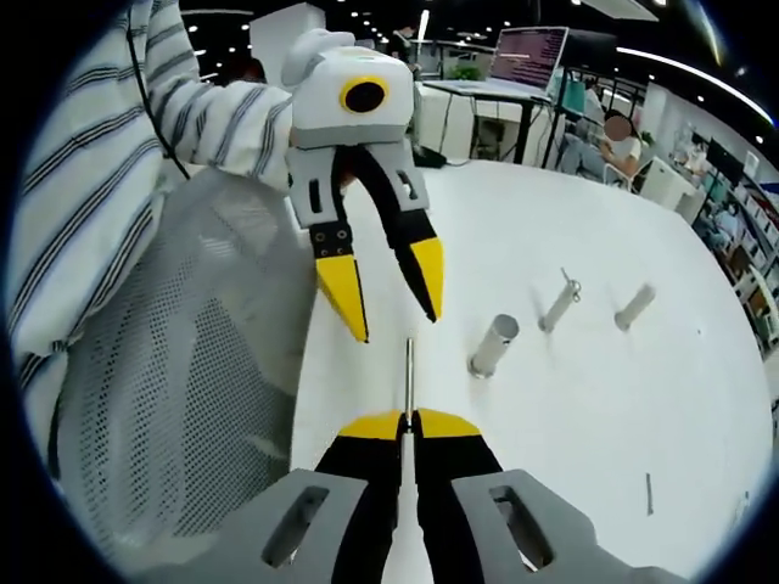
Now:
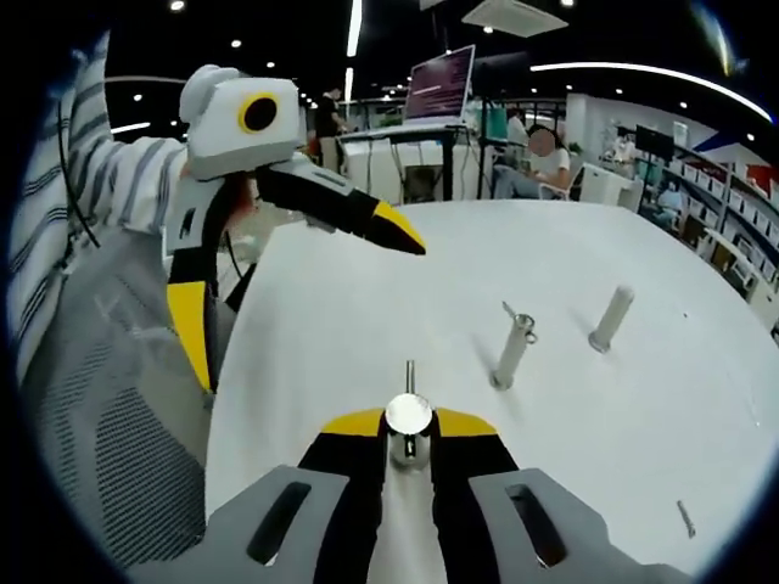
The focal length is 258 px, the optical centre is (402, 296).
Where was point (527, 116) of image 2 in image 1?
[605, 92]
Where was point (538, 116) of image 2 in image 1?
[616, 94]
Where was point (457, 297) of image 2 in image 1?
[523, 254]
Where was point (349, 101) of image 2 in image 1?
[422, 40]
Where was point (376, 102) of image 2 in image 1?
[450, 45]
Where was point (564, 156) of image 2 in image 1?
[635, 145]
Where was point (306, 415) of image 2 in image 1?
[401, 322]
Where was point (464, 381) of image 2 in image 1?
[520, 319]
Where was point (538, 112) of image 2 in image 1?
[617, 91]
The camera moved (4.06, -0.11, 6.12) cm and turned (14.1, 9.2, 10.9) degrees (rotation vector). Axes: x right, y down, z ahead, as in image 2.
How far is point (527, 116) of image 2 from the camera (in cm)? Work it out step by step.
Match in image 1: (605, 92)
Lens distortion: too large to triangulate
Depth by eye ≈ 396.5 cm
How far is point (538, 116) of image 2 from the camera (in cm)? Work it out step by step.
Match in image 1: (616, 94)
Lens distortion: too large to triangulate
Depth by eye ≈ 385.1 cm
